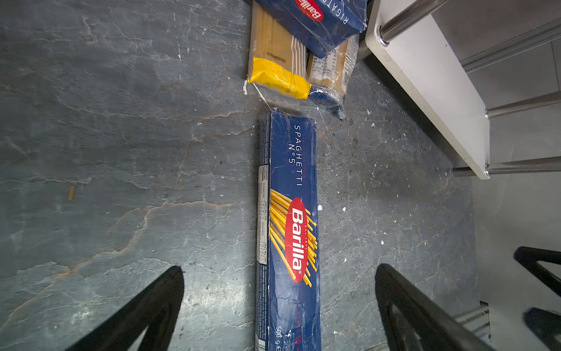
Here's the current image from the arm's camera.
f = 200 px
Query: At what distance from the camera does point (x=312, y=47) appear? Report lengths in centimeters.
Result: around 26.8 centimeters
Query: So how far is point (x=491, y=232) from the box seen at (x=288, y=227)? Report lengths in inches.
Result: around 29.5 inches
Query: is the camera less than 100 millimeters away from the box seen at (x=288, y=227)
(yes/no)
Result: no
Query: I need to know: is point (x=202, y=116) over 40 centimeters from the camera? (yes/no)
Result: no
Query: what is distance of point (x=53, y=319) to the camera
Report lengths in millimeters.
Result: around 146 millimeters
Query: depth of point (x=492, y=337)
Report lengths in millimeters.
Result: around 563 millimeters
